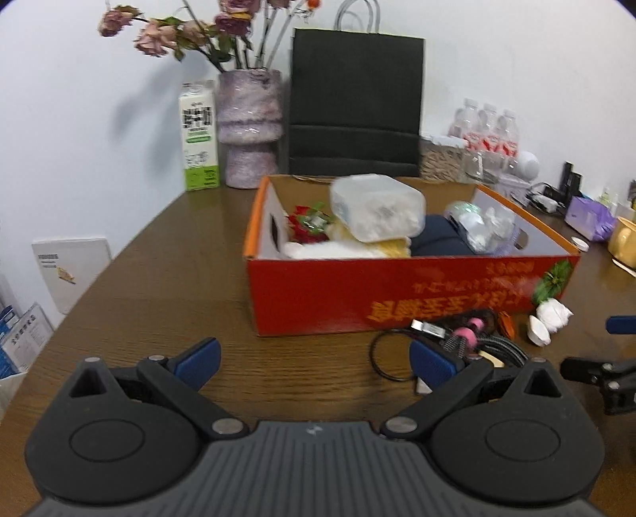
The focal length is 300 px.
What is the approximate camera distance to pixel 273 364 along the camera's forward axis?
208 mm

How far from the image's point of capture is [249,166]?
1.831ft

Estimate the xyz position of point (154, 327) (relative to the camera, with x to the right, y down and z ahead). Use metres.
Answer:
(-0.144, 0.055, 0.233)

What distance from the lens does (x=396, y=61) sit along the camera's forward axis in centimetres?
45.0

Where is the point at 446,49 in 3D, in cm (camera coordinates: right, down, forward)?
(30.8, -51.1, 51.3)

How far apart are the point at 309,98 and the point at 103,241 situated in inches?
28.62

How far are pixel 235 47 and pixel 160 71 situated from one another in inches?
10.32

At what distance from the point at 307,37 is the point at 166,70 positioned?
0.354 m

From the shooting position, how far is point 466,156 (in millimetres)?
558

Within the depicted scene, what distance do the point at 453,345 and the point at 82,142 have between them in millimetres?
944

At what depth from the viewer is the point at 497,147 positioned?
587mm

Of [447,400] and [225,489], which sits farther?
[447,400]

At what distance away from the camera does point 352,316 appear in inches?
8.77

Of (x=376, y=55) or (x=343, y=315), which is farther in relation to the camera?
(x=376, y=55)

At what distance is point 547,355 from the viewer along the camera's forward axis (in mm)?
200

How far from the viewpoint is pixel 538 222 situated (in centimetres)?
28.9

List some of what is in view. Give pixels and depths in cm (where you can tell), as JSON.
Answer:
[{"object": "clear plastic container", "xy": [376, 207]}, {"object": "milk carton", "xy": [198, 137], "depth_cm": 53.2}, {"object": "black paper bag", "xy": [355, 103], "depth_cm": 50.1}]

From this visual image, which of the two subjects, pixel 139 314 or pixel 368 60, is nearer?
pixel 139 314
